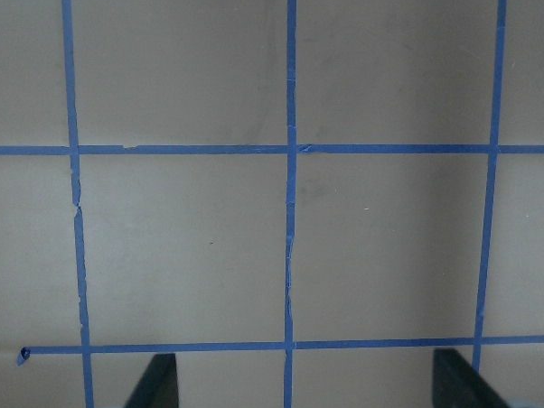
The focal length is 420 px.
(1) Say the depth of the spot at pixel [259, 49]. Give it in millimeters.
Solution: approximately 466 millimeters
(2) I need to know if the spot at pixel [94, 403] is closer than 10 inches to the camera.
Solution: no
